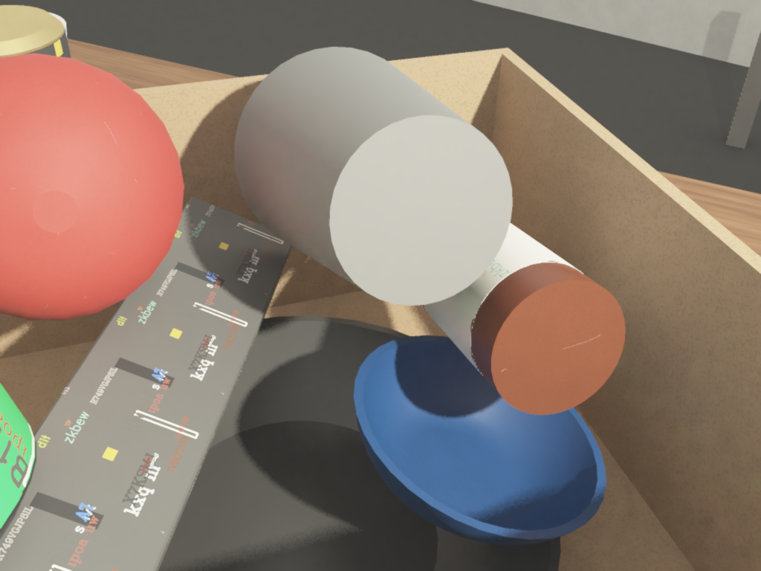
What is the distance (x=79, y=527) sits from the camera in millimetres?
200

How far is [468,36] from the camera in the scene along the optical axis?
3.334 metres

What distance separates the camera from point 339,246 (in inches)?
8.67

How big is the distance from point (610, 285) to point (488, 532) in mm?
120

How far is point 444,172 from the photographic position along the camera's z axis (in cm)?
22.3

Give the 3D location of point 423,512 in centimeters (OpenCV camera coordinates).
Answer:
(1.2, 6.5, 23.1)

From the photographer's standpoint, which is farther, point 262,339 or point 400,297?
point 262,339

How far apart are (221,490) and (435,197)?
5.54 inches

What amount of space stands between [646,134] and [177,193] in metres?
2.630

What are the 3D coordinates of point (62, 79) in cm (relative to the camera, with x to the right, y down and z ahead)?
(-8.9, -5.7, 22.5)

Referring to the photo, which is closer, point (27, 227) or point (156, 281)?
point (27, 227)

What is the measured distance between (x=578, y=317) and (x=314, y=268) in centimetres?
17.7

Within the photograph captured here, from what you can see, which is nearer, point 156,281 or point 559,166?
point 156,281

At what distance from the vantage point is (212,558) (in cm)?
27.3

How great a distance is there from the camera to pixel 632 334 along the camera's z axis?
0.296 metres

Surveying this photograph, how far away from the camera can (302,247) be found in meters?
0.259

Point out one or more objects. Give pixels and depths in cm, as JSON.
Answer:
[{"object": "bowl", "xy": [473, 447], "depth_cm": 28.1}, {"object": "cup", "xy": [372, 176], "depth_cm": 21.6}]

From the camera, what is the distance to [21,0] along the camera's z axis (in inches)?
140.89
